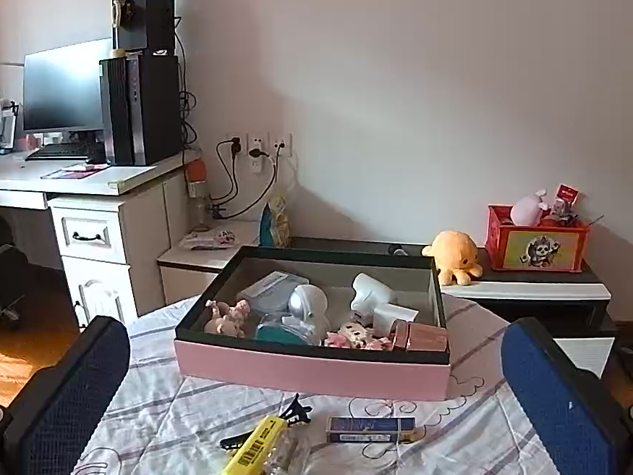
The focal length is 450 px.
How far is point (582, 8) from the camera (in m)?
1.294
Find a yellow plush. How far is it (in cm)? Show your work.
Pixel: (453, 252)
Endpoints: (439, 232), (469, 284)
Apparent size = √((469 - 439)² + (284 - 232)²) = 60 px
Physical size ≈ 18.6 cm
Depth = focal length × physical size / apparent size = 450 × 18.6 / 60 = 139.5 cm
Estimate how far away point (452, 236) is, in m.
1.326
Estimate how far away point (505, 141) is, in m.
1.471
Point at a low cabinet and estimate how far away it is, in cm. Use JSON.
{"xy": [529, 284], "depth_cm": 125.6}
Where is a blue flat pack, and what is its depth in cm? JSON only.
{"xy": [369, 427], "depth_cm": 35.5}
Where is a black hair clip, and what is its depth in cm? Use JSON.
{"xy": [296, 412], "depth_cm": 38.0}
